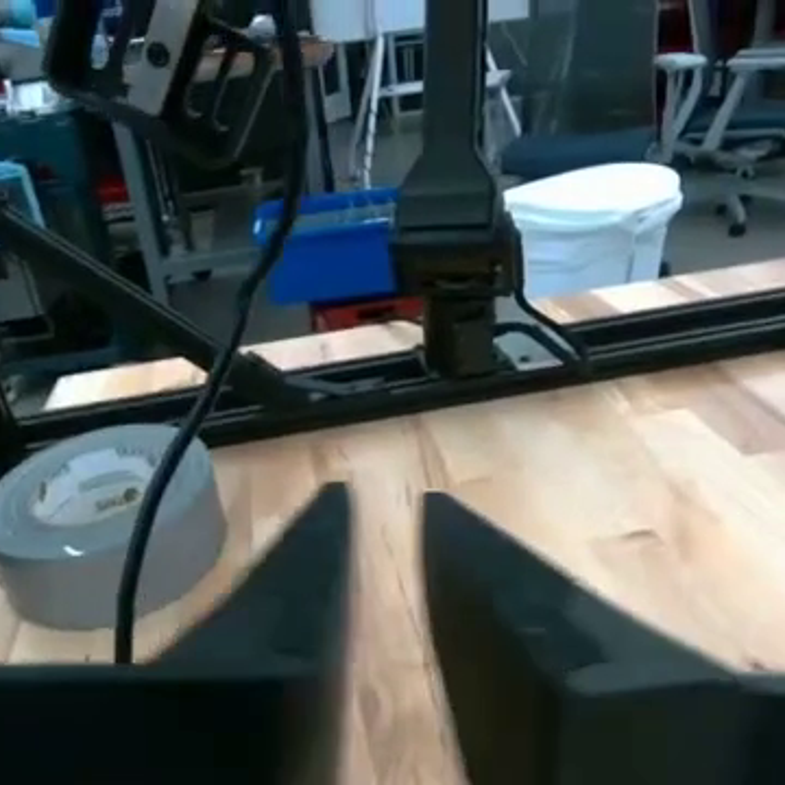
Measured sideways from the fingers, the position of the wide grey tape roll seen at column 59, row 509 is 0.166 metres left.
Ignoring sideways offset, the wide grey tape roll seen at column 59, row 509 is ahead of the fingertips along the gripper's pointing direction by 0.270 metres.
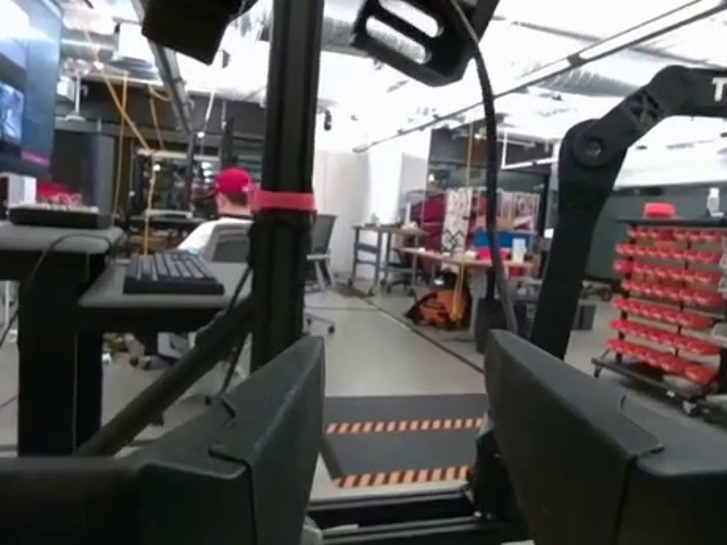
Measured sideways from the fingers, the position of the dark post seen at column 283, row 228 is 0.077 metres left.
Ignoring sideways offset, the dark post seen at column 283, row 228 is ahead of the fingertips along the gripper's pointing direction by 0.300 metres.
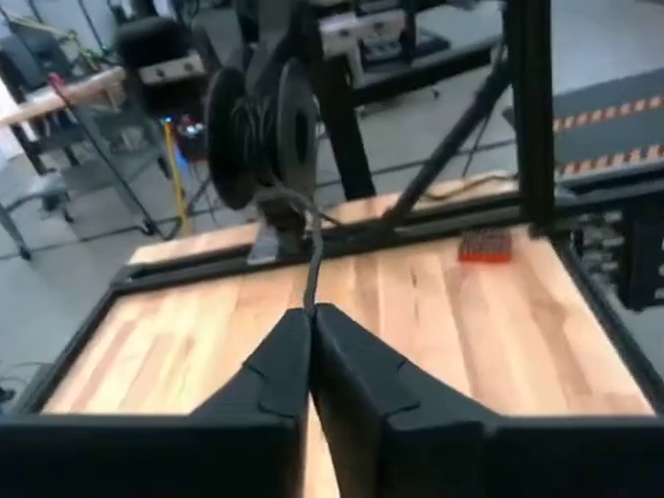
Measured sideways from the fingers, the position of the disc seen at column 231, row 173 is 0.028 metres left.
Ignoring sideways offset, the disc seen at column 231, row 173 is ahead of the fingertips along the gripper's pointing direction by 0.114 metres.
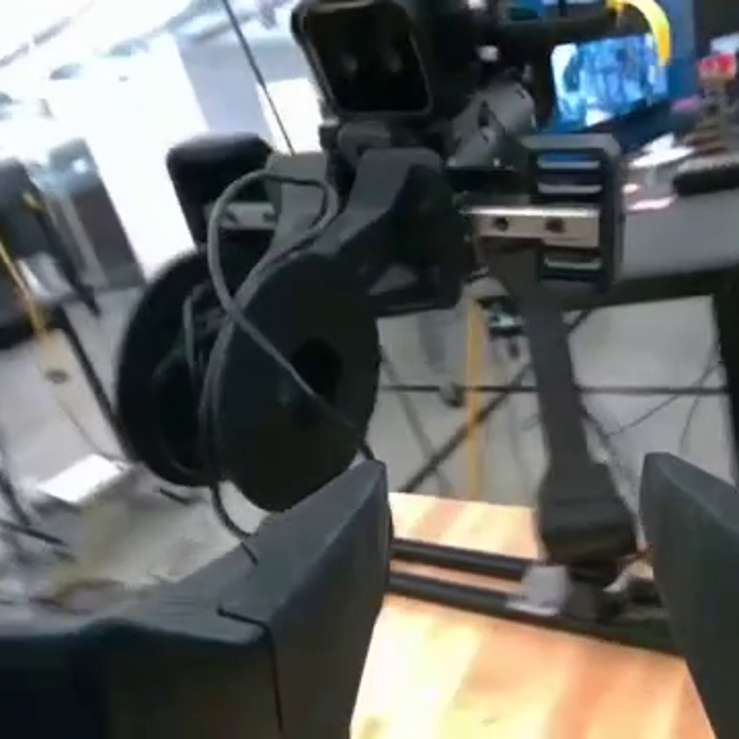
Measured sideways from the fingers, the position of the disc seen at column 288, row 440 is 0.055 metres left.
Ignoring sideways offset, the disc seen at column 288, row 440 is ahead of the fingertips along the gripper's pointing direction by 0.059 metres.
